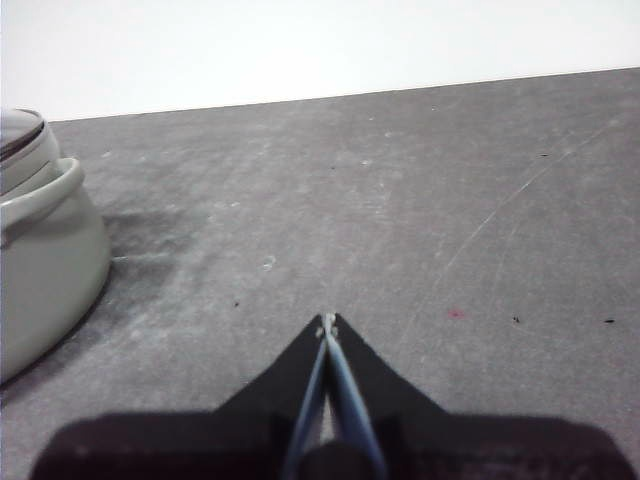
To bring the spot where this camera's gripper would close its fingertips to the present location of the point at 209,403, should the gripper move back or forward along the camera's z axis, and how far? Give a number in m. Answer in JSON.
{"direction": "forward", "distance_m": 0.133}

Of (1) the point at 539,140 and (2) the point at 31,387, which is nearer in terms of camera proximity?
(2) the point at 31,387

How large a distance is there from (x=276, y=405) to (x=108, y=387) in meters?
0.255

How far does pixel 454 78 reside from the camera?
2.340 feet

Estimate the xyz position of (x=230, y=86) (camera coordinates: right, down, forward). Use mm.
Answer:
(-171, -267, 793)

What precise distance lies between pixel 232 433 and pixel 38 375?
1.052ft

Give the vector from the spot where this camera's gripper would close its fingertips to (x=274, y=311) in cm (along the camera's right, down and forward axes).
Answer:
(-3.9, 2.7, 19.3)

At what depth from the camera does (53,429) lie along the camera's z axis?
0.268 meters

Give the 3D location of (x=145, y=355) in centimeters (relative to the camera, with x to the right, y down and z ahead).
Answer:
(-12.4, 8.0, 30.9)

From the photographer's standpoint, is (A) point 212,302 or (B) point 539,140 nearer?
(A) point 212,302

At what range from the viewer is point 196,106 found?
0.826 meters

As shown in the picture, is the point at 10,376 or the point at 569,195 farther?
the point at 569,195

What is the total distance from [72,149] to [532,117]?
678 millimetres

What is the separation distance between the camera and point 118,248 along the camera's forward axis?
43.5 centimetres

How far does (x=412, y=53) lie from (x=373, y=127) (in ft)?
0.603

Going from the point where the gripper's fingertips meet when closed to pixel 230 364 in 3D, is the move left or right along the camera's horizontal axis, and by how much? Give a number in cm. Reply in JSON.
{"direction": "left", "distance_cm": 6.3}

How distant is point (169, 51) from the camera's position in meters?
0.780

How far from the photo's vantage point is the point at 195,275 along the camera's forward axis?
37.9cm

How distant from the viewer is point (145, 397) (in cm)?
27.8

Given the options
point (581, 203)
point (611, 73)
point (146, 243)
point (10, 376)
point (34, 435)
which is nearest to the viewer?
point (34, 435)

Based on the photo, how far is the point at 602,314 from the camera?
0.913 feet

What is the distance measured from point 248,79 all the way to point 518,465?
31.61 inches

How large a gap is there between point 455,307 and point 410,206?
141 mm

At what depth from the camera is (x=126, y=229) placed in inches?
18.32

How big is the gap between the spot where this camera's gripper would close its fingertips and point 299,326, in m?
0.180

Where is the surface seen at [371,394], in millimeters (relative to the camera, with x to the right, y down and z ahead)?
(8, 29, 85)

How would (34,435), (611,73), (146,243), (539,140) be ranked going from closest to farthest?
(34,435) → (146,243) → (539,140) → (611,73)
